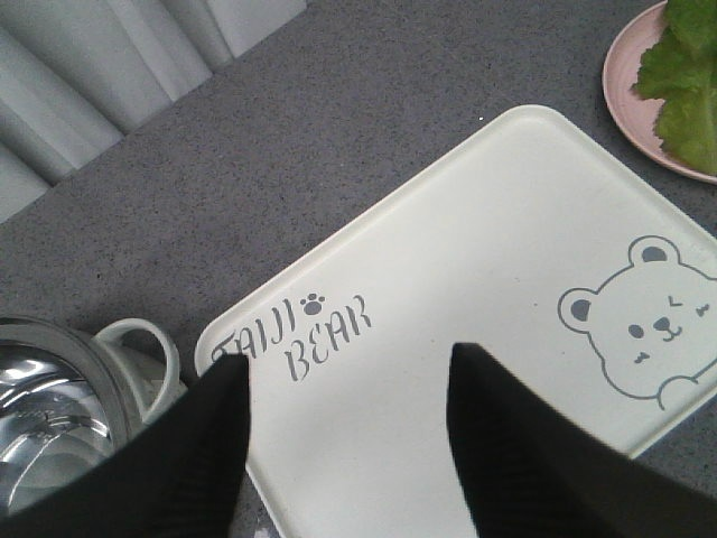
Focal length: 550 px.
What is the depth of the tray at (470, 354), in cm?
41.1
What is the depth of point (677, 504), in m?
0.064
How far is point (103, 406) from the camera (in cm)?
33.5
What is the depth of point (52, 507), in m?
0.064
